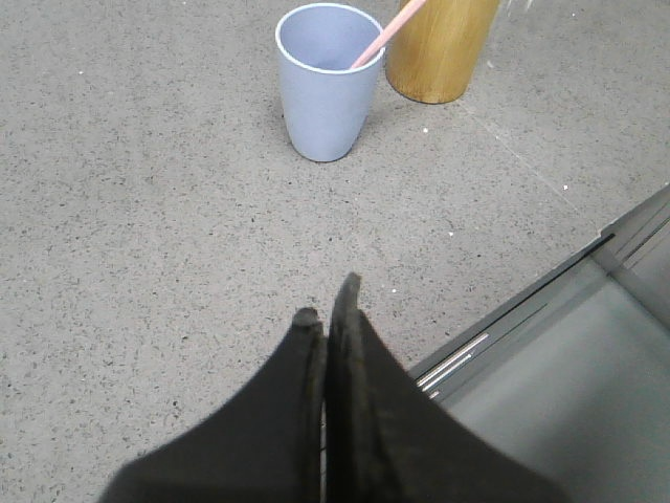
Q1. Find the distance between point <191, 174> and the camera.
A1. ~0.419 metres.

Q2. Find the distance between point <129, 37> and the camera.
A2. ~0.509 metres.

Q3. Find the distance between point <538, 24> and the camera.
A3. ~0.578 metres.

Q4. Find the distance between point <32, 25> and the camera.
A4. ~0.507 metres.

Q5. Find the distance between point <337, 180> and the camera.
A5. ~0.428 metres.

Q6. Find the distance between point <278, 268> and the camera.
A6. ~0.376 metres.

